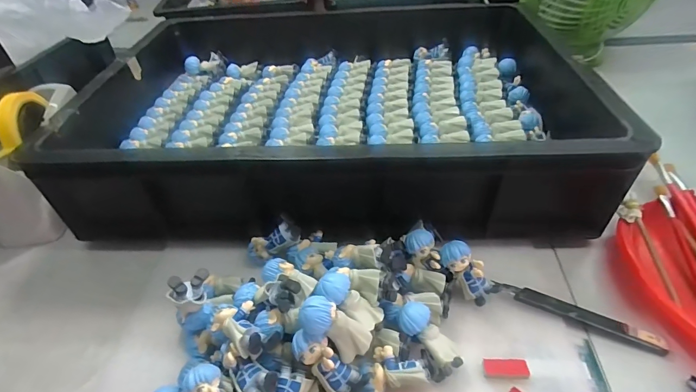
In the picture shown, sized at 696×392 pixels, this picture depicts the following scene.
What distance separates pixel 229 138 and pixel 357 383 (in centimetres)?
34.2

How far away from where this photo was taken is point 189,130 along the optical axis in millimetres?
507

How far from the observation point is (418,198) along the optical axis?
0.380 metres

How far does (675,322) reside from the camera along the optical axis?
0.333 meters

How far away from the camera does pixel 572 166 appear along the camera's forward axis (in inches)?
13.44

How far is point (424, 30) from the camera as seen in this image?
68.3 cm

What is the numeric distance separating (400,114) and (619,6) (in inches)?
15.94

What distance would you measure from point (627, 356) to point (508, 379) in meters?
0.107

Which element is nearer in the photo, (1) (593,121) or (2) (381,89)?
(1) (593,121)

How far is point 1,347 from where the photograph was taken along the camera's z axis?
1.121 ft

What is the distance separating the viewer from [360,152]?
34.0 cm

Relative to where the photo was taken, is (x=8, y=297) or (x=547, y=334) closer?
(x=547, y=334)

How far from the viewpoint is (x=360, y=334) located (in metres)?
0.279

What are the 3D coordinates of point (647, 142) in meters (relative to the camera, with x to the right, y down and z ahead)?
(0.253, -0.045, 0.329)

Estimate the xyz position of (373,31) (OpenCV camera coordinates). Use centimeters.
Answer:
(4.4, -28.8, 68.2)

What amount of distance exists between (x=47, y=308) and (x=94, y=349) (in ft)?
0.292

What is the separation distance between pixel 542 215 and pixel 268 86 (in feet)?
1.398

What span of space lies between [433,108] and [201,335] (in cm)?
39.6

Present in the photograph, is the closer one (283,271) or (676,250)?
(283,271)

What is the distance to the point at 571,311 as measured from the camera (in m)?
0.339

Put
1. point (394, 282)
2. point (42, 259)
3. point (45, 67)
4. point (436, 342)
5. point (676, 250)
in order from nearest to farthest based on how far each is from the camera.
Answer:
point (436, 342) < point (394, 282) < point (676, 250) < point (42, 259) < point (45, 67)

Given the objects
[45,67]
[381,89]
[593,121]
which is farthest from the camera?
[45,67]

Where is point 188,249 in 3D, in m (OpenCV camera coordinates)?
(-0.180, 0.060, 0.420)
